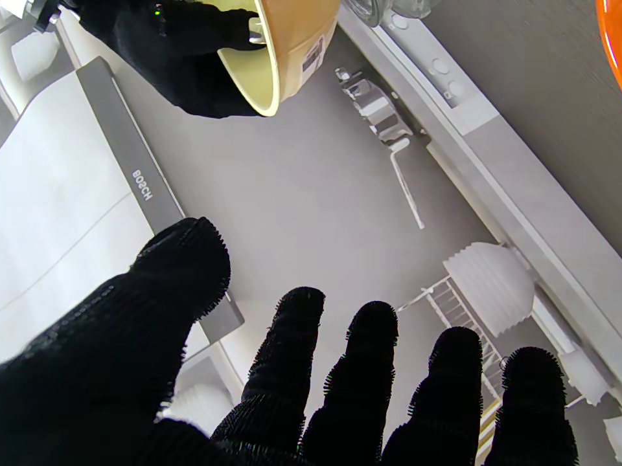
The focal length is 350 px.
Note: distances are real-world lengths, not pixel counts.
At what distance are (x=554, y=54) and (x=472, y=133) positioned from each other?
163 millimetres

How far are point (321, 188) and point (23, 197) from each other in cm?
50.6

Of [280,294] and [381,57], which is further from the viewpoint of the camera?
[381,57]

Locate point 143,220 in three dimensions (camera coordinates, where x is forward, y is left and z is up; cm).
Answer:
(51.9, 23.8, 1.7)

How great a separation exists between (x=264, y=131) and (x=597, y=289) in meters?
0.47

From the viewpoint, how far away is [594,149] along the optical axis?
330mm

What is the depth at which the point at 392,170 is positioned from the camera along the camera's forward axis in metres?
0.47

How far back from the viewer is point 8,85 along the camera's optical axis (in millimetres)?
636

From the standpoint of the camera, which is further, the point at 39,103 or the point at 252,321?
the point at 39,103

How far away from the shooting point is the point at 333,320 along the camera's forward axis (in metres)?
0.44

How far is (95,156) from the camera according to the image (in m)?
0.56

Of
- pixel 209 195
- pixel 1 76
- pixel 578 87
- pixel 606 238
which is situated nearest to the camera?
pixel 578 87

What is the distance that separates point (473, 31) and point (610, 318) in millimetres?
367

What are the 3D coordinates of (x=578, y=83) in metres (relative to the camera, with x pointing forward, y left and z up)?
(0.298, -0.231, 0.130)

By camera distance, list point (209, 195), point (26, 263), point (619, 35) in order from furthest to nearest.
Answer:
point (26, 263) → point (209, 195) → point (619, 35)

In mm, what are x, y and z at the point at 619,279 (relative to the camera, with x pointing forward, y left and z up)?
(391, -361, -54)

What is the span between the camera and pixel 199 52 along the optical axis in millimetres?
228

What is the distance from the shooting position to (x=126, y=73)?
23.18 inches

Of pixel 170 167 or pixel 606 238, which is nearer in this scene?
pixel 606 238

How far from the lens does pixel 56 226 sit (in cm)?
57.2

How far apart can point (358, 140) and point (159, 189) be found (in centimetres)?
29.3

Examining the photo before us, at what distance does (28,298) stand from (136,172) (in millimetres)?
275

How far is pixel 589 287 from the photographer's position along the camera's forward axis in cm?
39.6
